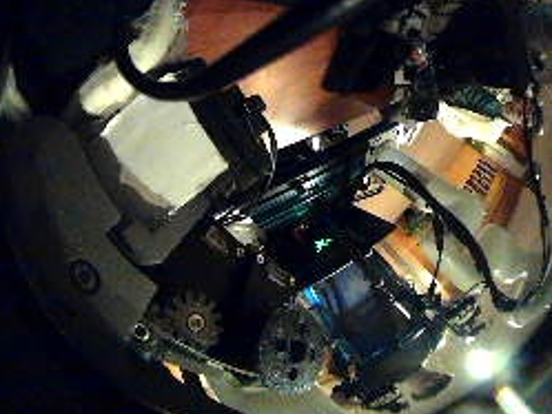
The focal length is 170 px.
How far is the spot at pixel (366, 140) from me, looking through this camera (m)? The camera is separated from the spot at pixel (366, 140) by 0.347 meters.
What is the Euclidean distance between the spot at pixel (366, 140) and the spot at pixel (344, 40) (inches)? The spot at pixel (366, 140) and the spot at pixel (344, 40) are 10.6 inches apart.
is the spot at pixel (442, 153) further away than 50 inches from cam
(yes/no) Yes
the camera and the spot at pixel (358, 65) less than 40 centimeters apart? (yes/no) Yes
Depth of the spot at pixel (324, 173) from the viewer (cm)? Looking through the camera, the spot at pixel (324, 173) is about 37.7 centimeters away.
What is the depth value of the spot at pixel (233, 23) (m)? Relative to the camera, the spot at pixel (233, 23) sits at a depth of 0.089 meters.
